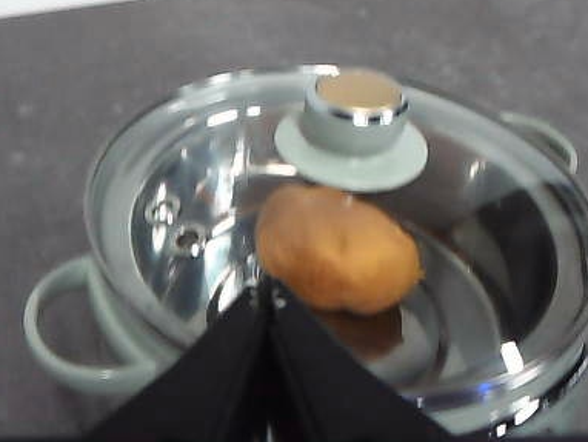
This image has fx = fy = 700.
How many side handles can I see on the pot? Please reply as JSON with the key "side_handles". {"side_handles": 2}
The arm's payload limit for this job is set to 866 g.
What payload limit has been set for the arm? 866 g
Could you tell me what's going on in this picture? A covered cooking pot sits on a dark grey surface, with a rounded, orange-brown item that looks like a potato near its middle. Dark gripper fingers reach in from the bottom edge of the view.
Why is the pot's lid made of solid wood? It isn't wood; it's see-through, like glass.
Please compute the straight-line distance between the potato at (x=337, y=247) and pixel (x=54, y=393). 18.9 centimeters
